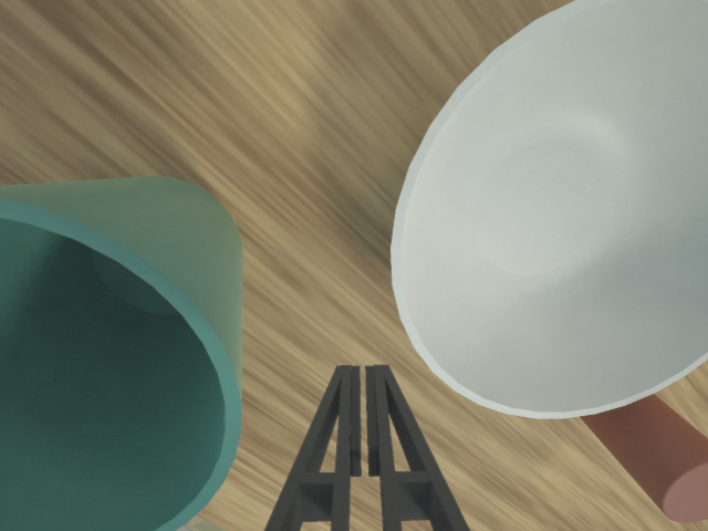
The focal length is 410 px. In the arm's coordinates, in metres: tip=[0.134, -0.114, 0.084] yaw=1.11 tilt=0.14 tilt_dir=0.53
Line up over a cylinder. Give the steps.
Cylinder: at (658, 455)
Spot straight below the gripper: (335, 244)
Error right in the picture ≈ 0.112 m
Error up in the picture ≈ -0.070 m
Picture right, in the arm's axes = (cos(yaw), sin(yaw)) = (cos(1.11), sin(1.11)) = (0.445, 0.896)
Picture up, in the arm's axes = (-sin(yaw), cos(yaw)) = (-0.896, 0.445)
Move = error right × picture right + error up × picture up = 0.112 × (0.445, 0.896) + (-0.070) × (-0.896, 0.445) = (0.113, 0.069) m
New position = tip + move = (0.134, -0.114) + (0.113, 0.069) = (0.247, -0.045) m
Distance to move = √(0.113² + 0.069²) = 0.132 m
Lined up already (within 0.02 m)? 0.132 ≥ 0.02, so no
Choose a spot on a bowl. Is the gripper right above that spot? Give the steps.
Bowl: at (565, 214)
Spot straight below the gripper: (335, 244)
Error right in the picture ≈ 0.093 m
Error up in the picture ≈ 0.008 m
Picture right, in the arm's axes = (cos(yaw), sin(yaw)) = (cos(1.11), sin(1.11)) = (0.445, 0.896)
Picture up, in the arm's axes = (-sin(yaw), cos(yaw)) = (-0.896, 0.445)
Move = error right × picture right + error up × picture up = 0.093 × (0.445, 0.896) + 0.008 × (-0.896, 0.445) = (0.034, 0.087) m
New position = tip + move = (0.134, -0.114) + (0.034, 0.087) = (0.168, -0.027) m
Distance to move = √(0.034² + 0.087²) = 0.093 m
Lined up (within 0.02 m)? 0.093 ≥ 0.02, so no
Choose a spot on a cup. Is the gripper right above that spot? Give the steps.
Cup: at (116, 353)
Spot straight below the gripper: (335, 244)
Error right in the picture ≈ -0.078 m
Error up in the picture ≈ -0.025 m
Picture right, in the arm's axes = (cos(yaw), sin(yaw)) = (cos(1.11), sin(1.11)) = (0.445, 0.896)
Picture up, in the arm's axes = (-sin(yaw), cos(yaw)) = (-0.896, 0.445)
Move = error right × picture right + error up × picture up = -0.078 × (0.445, 0.896) + (-0.025) × (-0.896, 0.445) = (-0.012, -0.081) m
New position = tip + move = (0.134, -0.114) + (-0.012, -0.081) = (0.122, -0.195) m
Distance to move = √((-0.012)² + (-0.081)²) = 0.082 m
Lined up (within 0.02 m)? 0.082 ≥ 0.02, so no
